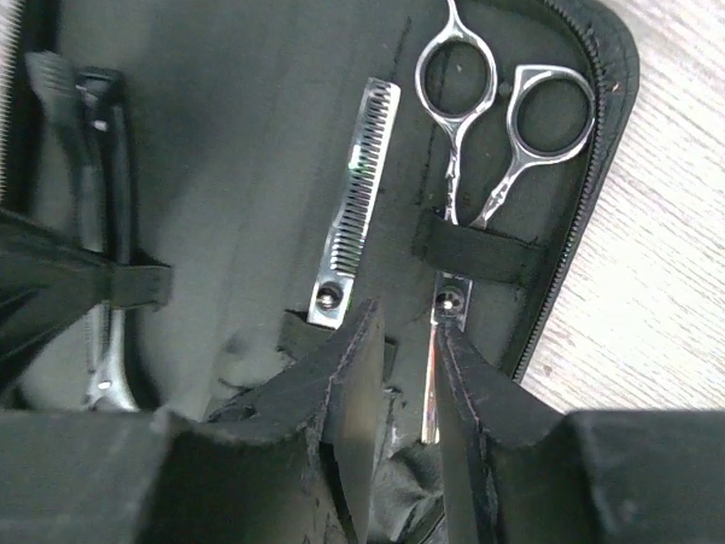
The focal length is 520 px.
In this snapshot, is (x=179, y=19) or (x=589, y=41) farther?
(x=179, y=19)

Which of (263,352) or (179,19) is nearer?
(179,19)

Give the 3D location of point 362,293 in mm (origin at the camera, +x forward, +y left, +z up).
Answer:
(179, 0, -7)

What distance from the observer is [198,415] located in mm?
209

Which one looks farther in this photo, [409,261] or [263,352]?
[263,352]

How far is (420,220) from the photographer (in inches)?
6.67

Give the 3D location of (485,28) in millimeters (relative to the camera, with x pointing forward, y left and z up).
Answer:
(155, -38, 74)

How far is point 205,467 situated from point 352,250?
0.136 meters

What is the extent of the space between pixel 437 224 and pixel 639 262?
2.76 inches

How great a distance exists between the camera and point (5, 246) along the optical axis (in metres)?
0.132

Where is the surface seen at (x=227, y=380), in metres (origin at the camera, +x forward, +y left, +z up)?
(0.202, 0.050, -0.041)

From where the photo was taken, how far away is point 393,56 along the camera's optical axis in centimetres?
16.3

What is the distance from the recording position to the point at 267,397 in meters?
0.090

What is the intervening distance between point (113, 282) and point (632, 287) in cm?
17.6

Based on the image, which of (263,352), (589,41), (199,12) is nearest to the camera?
(589,41)

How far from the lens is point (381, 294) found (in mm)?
178

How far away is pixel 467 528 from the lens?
2.91 inches

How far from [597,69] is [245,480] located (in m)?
0.151

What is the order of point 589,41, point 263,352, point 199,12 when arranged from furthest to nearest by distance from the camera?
1. point 263,352
2. point 199,12
3. point 589,41

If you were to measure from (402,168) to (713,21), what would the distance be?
0.104 metres

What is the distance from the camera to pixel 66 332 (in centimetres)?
21.0

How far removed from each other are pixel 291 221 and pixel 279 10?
6.7 centimetres

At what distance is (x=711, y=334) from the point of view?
0.169 m
